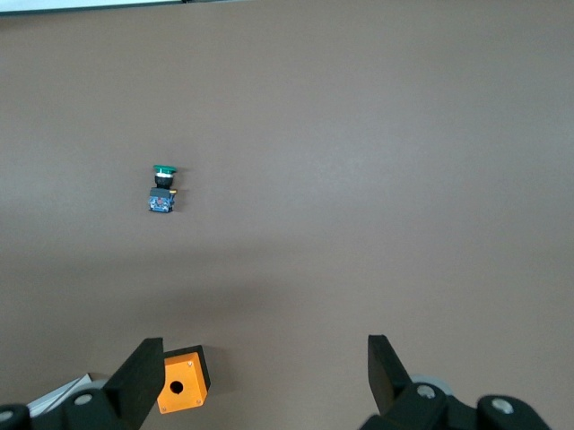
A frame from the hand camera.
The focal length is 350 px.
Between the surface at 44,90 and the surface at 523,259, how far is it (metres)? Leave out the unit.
0.899
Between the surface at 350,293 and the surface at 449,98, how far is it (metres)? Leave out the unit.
0.385
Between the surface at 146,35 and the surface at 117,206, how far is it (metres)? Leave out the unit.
0.301
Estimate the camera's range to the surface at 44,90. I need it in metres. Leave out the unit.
0.596
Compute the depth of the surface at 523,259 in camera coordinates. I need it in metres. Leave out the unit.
0.621
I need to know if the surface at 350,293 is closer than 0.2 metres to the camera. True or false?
False
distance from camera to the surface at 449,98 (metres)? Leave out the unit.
0.603
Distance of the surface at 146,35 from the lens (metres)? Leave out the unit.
0.593
